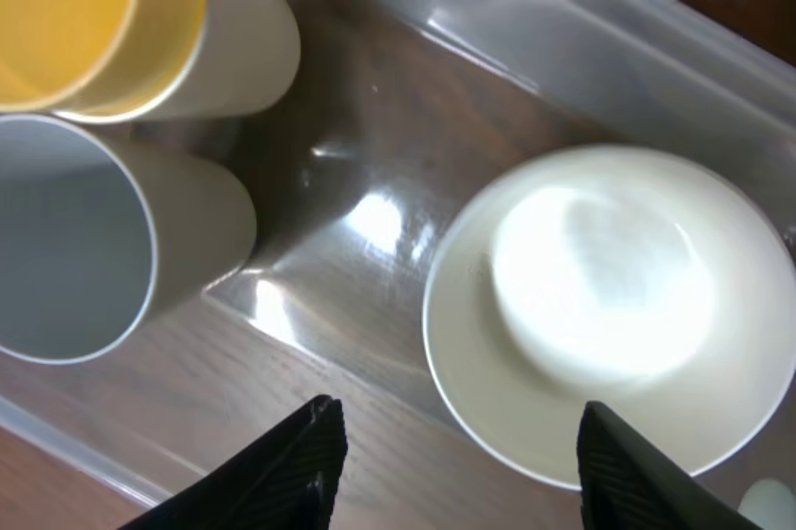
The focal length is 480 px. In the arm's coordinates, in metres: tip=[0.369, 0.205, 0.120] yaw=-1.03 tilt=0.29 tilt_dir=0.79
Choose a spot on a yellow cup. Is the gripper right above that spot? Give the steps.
Yellow cup: at (92, 71)
Where the gripper would land: (476, 311)
Gap right in the image ≈ -0.085 m
Gap up in the image ≈ 0.076 m
Image right, in the arm's axes = (cos(yaw), sin(yaw)) = (cos(-1.03), sin(-1.03)) = (0.515, -0.857)
Image up, in the arm's axes = (-sin(yaw), cos(yaw)) = (0.857, 0.515)
Move = gap right × image right + gap up × image up = -0.085 × (0.515, -0.857) + 0.076 × (0.857, 0.515) = (0.021, 0.112) m
Target = tip + move = (0.369, 0.205) + (0.021, 0.112) = (0.390, 0.317) m
Distance to move = √(0.021² + 0.112²) = 0.114 m
Lined up (within 0.02 m)? 0.114 ≥ 0.02, so no
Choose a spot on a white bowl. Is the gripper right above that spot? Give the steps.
White bowl: at (612, 296)
Where the gripper would land: (476, 311)
Gap right in the image ≈ 0.056 m
Gap up in the image ≈ 0.006 m
Image right, in the arm's axes = (cos(yaw), sin(yaw)) = (cos(-1.03), sin(-1.03)) = (0.515, -0.857)
Image up, in the arm's axes = (-sin(yaw), cos(yaw)) = (0.857, 0.515)
Move = gap right × image right + gap up × image up = 0.056 × (0.515, -0.857) + 0.006 × (0.857, 0.515) = (0.034, -0.045) m
Target = tip + move = (0.369, 0.205) + (0.034, -0.045) = (0.403, 0.160) m
Distance to move = √(0.034² + (-0.045)²) = 0.056 m
Lined up (within 0.02 m)? 0.056 ≥ 0.02, so no
